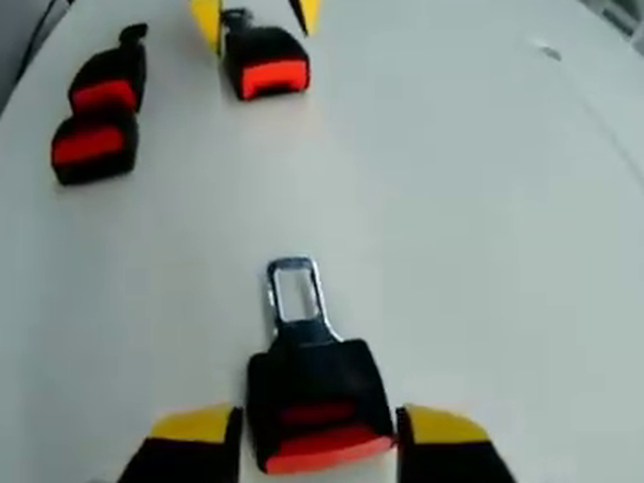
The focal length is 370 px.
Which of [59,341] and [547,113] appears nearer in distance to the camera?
[59,341]

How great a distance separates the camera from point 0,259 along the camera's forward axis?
15.1cm

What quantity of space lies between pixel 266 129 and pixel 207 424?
0.18 metres

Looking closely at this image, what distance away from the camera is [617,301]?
185 millimetres

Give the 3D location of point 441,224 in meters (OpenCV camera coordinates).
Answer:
(0.066, -0.009, 0.195)

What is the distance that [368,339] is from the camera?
15.8cm

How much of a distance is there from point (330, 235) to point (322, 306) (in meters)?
0.04

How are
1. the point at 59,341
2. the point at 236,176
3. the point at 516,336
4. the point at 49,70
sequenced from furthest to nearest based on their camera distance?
the point at 49,70
the point at 236,176
the point at 516,336
the point at 59,341

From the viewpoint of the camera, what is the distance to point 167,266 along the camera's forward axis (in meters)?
0.16

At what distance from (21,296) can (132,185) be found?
3.51 inches

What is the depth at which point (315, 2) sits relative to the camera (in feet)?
0.75

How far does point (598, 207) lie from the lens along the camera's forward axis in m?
0.23

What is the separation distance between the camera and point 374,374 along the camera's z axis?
0.12m

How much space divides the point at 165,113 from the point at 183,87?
0.098 feet

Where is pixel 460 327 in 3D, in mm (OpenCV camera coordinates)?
(67, 41, 166)

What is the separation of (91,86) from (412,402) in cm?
25.0

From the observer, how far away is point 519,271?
0.612 feet

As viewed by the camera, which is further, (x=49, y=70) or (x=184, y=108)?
(x=49, y=70)

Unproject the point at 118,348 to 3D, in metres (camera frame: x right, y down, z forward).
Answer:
(-0.090, 0.047, 0.141)

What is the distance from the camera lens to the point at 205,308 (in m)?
0.16

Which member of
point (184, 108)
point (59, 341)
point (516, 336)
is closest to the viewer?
point (59, 341)

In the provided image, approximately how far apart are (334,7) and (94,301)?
347 mm
